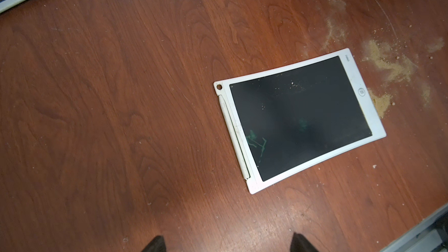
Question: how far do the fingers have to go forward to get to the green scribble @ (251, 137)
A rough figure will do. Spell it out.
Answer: Sixteen centimetres

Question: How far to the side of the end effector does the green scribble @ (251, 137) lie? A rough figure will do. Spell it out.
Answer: Three centimetres right

